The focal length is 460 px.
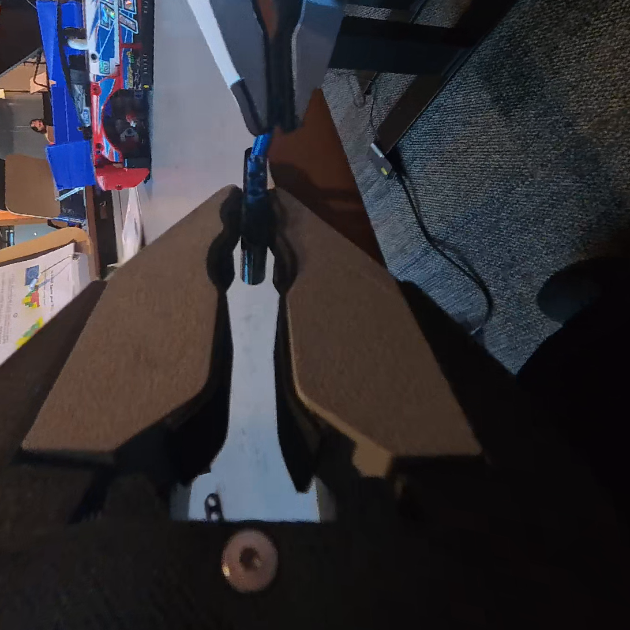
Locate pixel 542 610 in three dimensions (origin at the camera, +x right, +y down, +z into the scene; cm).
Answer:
(2.2, 2.8, 5.6)

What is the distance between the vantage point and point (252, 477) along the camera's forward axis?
8.39 inches

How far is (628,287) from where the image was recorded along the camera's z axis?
247 millimetres

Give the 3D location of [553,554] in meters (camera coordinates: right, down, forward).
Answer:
(0.027, 0.026, 0.064)

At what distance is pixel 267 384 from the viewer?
183mm

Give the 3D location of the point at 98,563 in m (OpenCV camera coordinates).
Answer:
(-0.023, 0.026, 0.052)

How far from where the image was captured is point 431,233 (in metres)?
1.072

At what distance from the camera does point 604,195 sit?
0.739 metres

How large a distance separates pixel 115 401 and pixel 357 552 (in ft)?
0.130

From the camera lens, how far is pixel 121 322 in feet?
0.270

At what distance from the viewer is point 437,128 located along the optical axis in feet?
3.276

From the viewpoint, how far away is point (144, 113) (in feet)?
1.238

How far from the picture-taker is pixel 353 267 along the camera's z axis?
0.100 metres
